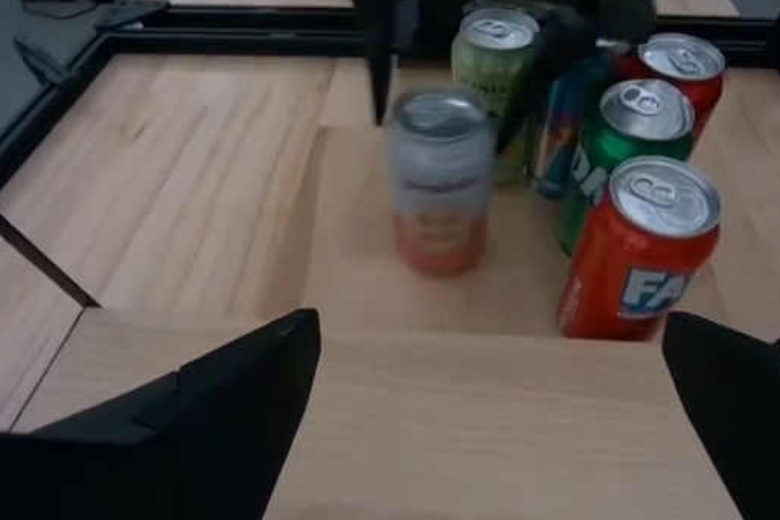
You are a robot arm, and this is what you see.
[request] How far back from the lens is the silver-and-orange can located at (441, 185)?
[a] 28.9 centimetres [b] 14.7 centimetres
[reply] [a]
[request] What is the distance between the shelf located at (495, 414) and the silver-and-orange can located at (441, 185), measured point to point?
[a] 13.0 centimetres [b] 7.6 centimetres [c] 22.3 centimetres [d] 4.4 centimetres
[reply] [a]
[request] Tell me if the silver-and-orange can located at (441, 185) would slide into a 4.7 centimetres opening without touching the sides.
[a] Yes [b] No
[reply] [b]
